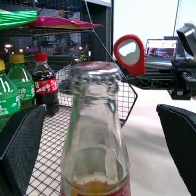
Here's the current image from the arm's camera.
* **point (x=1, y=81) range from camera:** 11.3 inches
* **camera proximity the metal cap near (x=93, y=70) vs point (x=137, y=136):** the metal cap near (x=93, y=70)
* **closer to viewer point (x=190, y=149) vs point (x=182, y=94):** point (x=190, y=149)
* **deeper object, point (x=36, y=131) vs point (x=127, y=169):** point (x=127, y=169)
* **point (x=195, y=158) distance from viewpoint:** 2.7 inches
